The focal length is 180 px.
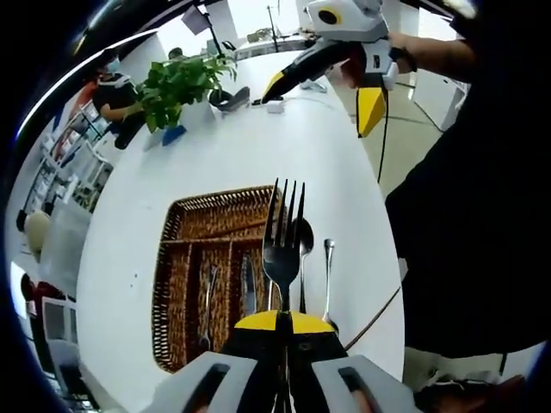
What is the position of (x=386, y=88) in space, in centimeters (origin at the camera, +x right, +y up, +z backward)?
(9.2, 12.4, -11.3)

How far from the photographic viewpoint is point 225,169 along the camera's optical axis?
42.9cm

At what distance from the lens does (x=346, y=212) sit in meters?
0.332

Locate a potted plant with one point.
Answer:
(181, 86)

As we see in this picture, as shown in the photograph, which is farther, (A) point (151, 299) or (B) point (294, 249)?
(A) point (151, 299)

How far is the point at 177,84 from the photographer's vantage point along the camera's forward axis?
35.6 cm

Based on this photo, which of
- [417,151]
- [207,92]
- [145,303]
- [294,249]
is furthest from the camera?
[417,151]

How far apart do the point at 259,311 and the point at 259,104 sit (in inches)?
25.56

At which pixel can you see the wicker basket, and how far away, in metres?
[177, 283], 0.306 metres

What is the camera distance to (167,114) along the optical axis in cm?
43.2

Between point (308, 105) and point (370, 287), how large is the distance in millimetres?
573

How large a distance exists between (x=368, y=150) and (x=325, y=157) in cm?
125.4

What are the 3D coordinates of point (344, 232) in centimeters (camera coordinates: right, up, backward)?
(10.6, -1.8, -31.5)

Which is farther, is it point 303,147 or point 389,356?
point 303,147

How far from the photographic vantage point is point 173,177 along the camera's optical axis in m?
0.458

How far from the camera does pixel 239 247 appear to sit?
298 millimetres

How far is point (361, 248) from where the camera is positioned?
0.977 ft

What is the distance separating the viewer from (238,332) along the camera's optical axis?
0.251ft

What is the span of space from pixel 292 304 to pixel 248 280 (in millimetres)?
83

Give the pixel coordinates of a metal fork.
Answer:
(283, 231)

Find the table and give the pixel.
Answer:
[323,98]
